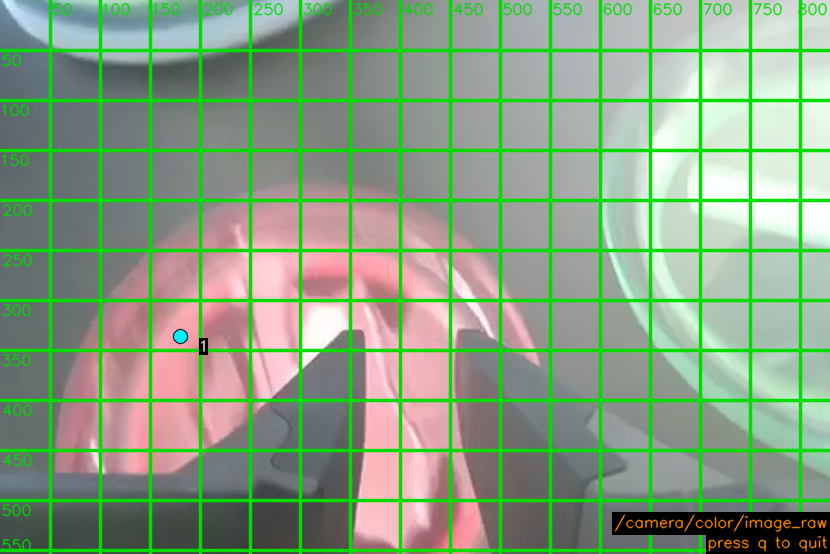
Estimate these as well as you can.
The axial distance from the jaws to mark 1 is 4.3 inches.
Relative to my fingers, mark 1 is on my left.
